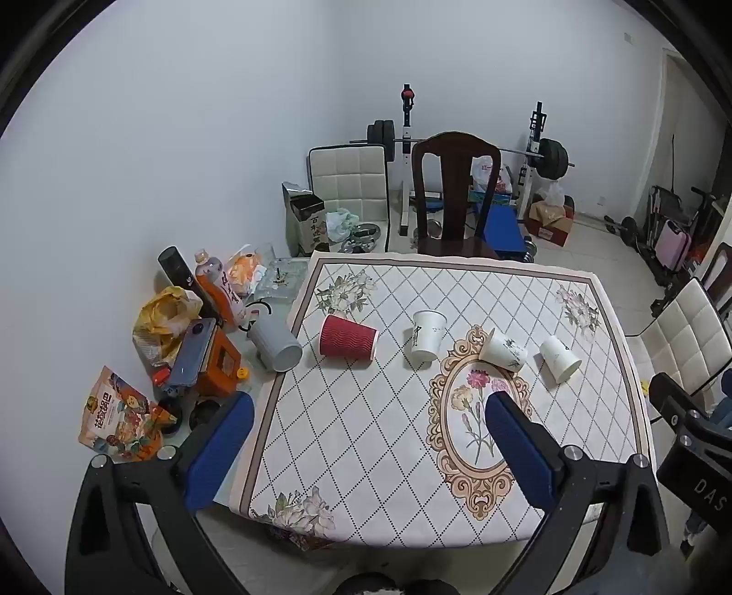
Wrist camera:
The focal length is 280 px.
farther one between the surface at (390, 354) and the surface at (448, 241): the surface at (448, 241)
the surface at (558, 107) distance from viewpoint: 141.5 centimeters
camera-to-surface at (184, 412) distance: 51.9 centimeters
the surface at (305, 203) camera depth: 113.0 centimeters
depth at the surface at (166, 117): 41.3 centimeters
